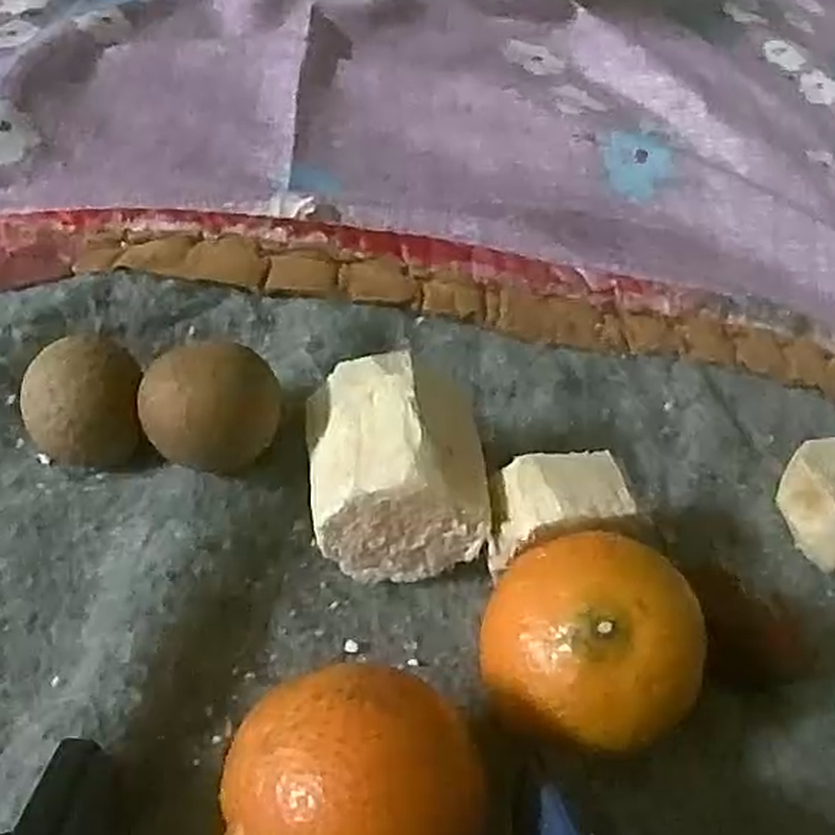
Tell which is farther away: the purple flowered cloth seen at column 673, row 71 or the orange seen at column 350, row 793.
the purple flowered cloth
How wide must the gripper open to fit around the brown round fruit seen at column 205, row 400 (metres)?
0.022 m
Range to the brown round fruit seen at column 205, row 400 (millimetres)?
135 mm
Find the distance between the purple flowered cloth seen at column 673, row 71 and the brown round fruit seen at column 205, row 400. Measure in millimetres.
225 mm
